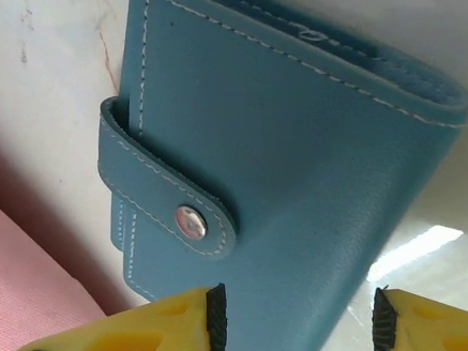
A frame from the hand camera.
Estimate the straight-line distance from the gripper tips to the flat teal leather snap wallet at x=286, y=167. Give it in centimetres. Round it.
I estimate 3 centimetres.
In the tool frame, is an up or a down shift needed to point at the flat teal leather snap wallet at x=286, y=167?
The gripper should go up.
